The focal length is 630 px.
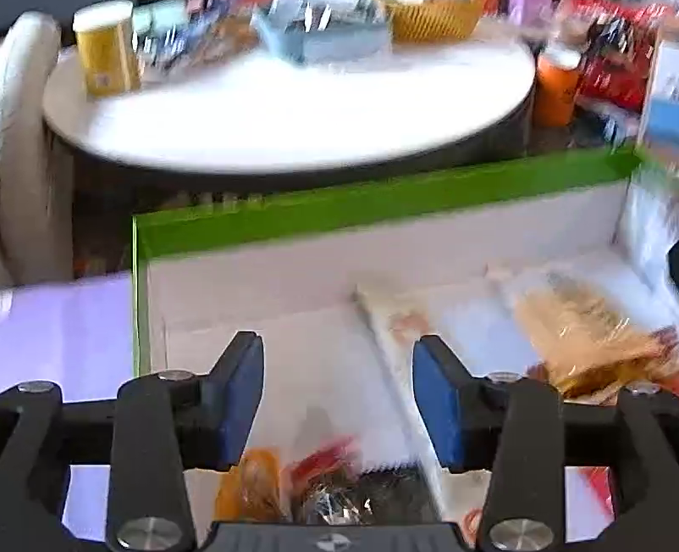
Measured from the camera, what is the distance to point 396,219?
306 millimetres

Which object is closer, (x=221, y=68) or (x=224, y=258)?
(x=224, y=258)

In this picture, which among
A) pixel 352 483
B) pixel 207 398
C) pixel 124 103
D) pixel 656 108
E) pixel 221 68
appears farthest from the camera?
pixel 221 68

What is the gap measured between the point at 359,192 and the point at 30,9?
2098 mm

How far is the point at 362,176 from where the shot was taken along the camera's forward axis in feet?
2.123

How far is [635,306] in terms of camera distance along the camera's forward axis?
31.9 centimetres

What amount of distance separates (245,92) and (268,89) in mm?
30

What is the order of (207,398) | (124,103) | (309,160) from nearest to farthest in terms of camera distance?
(207,398) < (309,160) < (124,103)

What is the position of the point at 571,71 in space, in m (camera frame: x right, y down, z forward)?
(0.341, -0.291, 0.848)

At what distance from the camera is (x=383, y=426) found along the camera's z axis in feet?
0.874

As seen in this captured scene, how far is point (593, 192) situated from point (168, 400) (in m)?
0.295

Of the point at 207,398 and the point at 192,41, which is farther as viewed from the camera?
the point at 192,41

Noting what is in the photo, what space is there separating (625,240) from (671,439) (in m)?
0.291

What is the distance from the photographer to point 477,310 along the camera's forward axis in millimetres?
320

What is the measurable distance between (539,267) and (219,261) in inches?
6.94

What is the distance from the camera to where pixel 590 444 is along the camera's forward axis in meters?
0.095

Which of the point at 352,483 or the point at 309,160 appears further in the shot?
the point at 309,160

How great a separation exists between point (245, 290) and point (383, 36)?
2.145 feet

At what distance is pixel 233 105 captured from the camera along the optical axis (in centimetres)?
76.2

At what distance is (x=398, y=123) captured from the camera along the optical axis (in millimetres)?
714

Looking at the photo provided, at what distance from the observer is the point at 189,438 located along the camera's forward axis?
0.326 ft

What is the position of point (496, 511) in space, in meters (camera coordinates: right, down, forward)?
(0.018, 0.028, 0.069)

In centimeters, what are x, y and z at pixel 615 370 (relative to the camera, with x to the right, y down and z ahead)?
(11.4, 4.2, 24.5)
